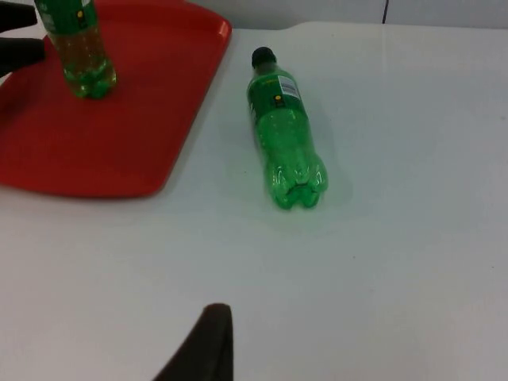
[INFO] nearer the camera, the red tray or the bottle near (295,171): the bottle
[INFO] true width of the bottle near (295,171): 5.7 cm
[INFO] distance the red tray near (113,146) to the bottle near (295,171): 22.4 cm
